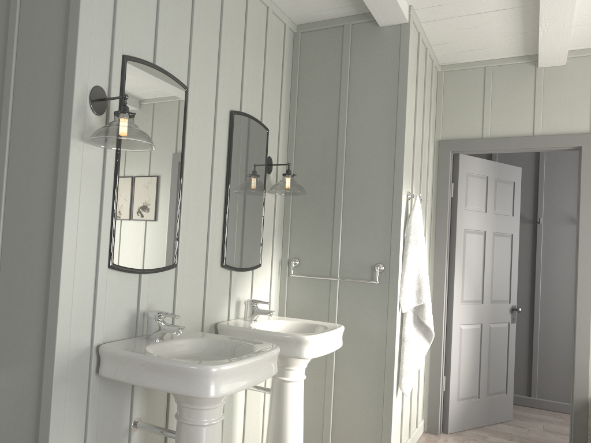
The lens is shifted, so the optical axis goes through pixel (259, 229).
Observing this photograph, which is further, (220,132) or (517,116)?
(517,116)

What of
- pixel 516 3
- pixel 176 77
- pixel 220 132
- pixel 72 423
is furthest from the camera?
pixel 516 3

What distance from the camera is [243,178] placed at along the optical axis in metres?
2.83

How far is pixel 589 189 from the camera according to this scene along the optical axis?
3.40 m

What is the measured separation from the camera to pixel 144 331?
2146mm

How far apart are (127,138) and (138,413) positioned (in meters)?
1.15

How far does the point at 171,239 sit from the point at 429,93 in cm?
237

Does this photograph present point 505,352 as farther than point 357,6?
Yes

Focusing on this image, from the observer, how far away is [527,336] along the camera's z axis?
4689mm

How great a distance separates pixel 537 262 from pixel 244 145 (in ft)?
10.8

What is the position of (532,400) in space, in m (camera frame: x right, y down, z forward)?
(2.47, 1.54, 4.61)

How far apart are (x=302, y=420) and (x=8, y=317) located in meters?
1.54

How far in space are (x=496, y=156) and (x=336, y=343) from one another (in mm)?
3187

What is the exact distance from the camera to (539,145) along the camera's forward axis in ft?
11.7

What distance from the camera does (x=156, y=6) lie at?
2.17 metres

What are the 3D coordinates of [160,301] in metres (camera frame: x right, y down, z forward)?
(-0.44, 0.32, 2.25)

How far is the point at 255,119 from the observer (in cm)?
292

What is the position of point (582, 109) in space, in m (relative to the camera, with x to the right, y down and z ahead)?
(2.20, -0.81, 3.47)

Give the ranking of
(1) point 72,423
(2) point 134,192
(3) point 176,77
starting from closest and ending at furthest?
(1) point 72,423
(2) point 134,192
(3) point 176,77

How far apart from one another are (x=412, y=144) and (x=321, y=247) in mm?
876

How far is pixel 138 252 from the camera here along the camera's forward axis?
2.09 metres

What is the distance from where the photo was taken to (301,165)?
3.31 metres

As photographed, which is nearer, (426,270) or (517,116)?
(426,270)
